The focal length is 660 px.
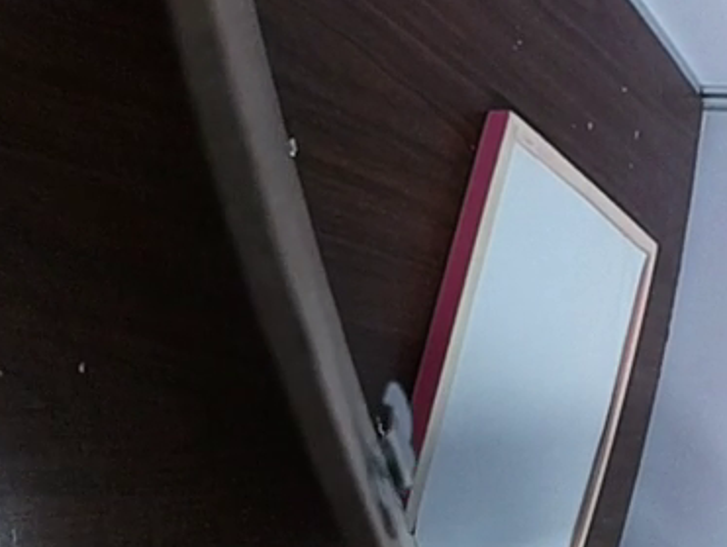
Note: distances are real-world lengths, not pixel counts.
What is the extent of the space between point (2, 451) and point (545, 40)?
1.554 feet

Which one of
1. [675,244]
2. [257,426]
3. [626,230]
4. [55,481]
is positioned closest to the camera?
[55,481]

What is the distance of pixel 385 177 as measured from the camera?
393mm

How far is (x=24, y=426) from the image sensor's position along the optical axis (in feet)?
0.85

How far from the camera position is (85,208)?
269 millimetres

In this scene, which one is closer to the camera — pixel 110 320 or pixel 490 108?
pixel 110 320

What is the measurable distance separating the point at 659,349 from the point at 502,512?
395 mm

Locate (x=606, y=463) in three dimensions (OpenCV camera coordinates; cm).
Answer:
(28.0, 22.5, 71.4)

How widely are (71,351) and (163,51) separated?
0.455 ft

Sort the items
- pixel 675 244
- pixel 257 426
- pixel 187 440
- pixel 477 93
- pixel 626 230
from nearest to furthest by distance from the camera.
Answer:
pixel 187 440, pixel 257 426, pixel 477 93, pixel 626 230, pixel 675 244

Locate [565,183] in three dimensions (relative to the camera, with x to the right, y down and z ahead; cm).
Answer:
(16.5, -7.5, 52.2)

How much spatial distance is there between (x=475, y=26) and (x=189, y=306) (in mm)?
276

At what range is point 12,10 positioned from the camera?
0.23 metres

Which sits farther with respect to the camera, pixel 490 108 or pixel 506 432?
pixel 506 432

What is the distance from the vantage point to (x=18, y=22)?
0.764 ft

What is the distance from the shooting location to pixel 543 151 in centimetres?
48.0

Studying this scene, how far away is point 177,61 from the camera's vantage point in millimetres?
288

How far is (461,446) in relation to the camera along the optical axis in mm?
484

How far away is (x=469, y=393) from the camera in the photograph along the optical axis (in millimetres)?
479

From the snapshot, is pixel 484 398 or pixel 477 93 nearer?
pixel 477 93

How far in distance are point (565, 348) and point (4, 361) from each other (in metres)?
0.47

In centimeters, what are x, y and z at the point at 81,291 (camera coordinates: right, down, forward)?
(-12.4, 0.8, 27.2)

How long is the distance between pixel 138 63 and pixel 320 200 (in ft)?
0.42
